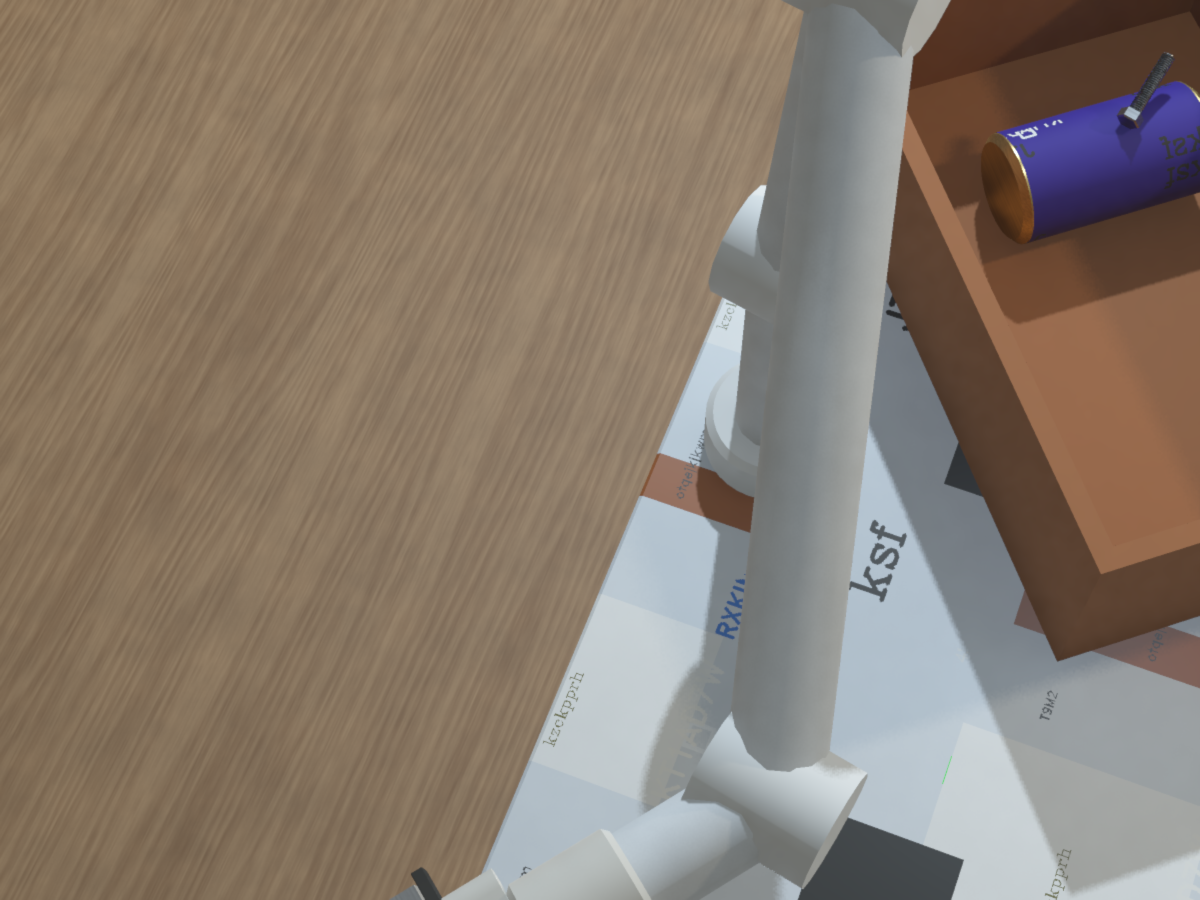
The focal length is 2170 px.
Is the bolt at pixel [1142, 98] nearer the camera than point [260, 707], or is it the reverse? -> the bolt at pixel [1142, 98]
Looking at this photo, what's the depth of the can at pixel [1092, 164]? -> around 1.23m
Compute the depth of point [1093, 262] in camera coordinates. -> around 1.27m
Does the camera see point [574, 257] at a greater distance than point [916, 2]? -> yes
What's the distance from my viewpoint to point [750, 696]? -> around 0.93m
